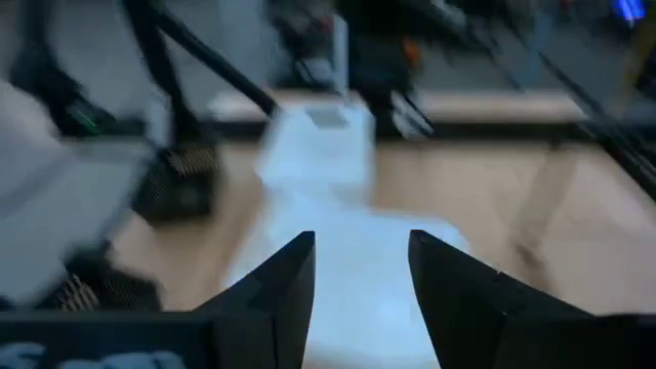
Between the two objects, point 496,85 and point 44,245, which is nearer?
point 44,245

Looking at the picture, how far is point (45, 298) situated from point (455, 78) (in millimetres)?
2815

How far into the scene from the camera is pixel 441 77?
2664 millimetres

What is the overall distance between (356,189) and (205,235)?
203 mm

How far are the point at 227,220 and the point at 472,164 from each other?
0.368m

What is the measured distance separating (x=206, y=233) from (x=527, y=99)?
62.1cm

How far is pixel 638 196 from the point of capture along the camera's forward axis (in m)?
0.432

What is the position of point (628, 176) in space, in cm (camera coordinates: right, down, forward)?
(42.4, -1.4, 46.4)

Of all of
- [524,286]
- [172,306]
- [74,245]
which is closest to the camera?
[524,286]

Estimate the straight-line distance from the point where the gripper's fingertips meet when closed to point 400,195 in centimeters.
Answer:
36.3

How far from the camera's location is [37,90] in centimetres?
57.6

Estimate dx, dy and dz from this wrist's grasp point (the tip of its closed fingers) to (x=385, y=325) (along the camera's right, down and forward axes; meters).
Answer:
(0.042, 0.111, 0.199)

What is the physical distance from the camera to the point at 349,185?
375 millimetres

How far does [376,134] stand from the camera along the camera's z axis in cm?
56.1

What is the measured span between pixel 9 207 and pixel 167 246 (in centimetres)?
28.7

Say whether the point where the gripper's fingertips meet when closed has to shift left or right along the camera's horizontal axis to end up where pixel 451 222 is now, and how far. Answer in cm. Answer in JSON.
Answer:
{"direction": "right", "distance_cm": 14.3}

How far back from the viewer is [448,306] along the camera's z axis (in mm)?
78

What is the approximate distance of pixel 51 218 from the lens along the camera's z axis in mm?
465

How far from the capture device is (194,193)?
0.491m

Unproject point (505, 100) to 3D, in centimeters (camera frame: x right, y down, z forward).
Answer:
(34.1, -16.5, 63.5)

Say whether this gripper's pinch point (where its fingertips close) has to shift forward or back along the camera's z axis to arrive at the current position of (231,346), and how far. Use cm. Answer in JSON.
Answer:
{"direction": "back", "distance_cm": 6.9}

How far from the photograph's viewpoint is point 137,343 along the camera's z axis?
0.117 feet

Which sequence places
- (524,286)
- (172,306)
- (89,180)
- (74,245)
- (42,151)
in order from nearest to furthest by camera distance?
(524,286)
(172,306)
(74,245)
(89,180)
(42,151)

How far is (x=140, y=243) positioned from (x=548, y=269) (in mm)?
481

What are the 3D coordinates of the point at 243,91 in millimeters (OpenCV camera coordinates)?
(-135, -149, 522)

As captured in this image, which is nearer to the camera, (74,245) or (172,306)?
(172,306)

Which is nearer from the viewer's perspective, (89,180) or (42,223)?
(42,223)
